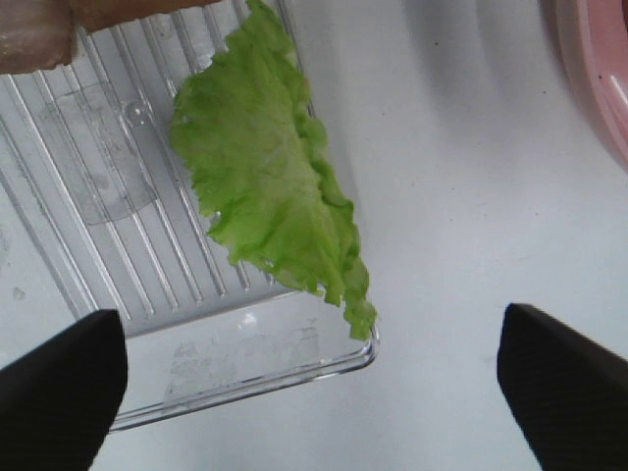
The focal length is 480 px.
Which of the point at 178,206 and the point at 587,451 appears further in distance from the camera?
the point at 178,206

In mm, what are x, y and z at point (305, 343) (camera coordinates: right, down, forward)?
(-2, 49, 182)

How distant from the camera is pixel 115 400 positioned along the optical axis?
0.374ft

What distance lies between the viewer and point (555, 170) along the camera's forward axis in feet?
0.660

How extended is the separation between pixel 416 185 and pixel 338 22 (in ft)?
0.234

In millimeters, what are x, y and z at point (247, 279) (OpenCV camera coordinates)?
(-28, 28, 211)

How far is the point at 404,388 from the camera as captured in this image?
23.7 cm

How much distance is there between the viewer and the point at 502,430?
0.249 m

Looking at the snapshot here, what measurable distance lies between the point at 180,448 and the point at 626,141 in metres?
0.240

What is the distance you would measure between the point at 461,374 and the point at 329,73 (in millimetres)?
155

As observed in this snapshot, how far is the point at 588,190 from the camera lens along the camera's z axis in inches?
8.06

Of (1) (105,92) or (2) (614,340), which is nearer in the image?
(1) (105,92)

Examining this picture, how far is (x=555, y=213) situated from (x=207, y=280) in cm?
15.2

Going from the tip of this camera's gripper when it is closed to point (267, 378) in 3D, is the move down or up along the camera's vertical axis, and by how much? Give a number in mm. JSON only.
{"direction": "down", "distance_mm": 27}

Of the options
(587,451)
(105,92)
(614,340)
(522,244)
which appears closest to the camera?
(587,451)

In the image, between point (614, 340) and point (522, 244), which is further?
point (614, 340)

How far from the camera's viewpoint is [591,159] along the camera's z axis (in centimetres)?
20.0

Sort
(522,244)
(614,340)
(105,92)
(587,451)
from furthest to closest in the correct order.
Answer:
1. (614,340)
2. (522,244)
3. (105,92)
4. (587,451)

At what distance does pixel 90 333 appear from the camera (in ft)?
0.338

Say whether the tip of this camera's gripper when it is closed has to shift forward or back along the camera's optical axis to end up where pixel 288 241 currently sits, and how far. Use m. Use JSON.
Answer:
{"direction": "forward", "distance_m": 0.075}

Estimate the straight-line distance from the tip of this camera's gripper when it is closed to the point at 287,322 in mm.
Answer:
78

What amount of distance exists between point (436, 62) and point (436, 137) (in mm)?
29

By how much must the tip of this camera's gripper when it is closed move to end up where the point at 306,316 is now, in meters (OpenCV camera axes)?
(-0.002, 0.010, 0.077)

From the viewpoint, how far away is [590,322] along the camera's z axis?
0.228 m

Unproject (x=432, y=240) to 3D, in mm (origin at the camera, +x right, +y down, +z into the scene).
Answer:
(52, 12, 210)

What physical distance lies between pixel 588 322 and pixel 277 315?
0.146 metres

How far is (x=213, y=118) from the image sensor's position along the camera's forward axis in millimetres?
181
